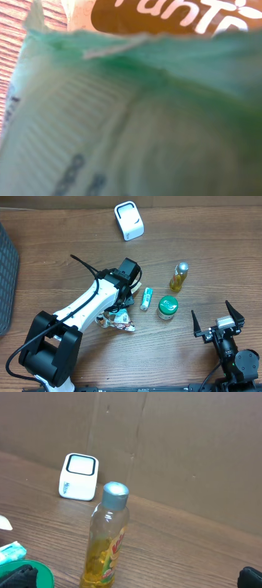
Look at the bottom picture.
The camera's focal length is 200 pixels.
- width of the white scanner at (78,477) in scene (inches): 3.6
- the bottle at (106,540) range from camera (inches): 9.6
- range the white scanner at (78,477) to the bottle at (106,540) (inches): 12.1
